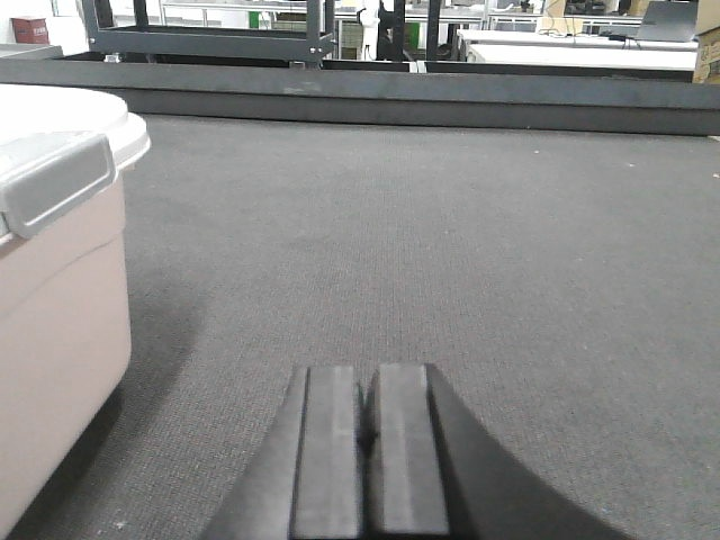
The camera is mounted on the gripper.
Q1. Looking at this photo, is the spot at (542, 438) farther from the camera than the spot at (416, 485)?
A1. Yes.

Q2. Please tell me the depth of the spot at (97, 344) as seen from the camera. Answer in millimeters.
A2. 271 millimeters.

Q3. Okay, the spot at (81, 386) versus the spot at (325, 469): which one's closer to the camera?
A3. The spot at (325, 469).

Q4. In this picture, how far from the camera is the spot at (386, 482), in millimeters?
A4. 80 millimeters.

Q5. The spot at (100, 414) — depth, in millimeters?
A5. 304 millimeters.

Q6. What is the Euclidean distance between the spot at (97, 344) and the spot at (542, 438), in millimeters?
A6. 230 millimeters.

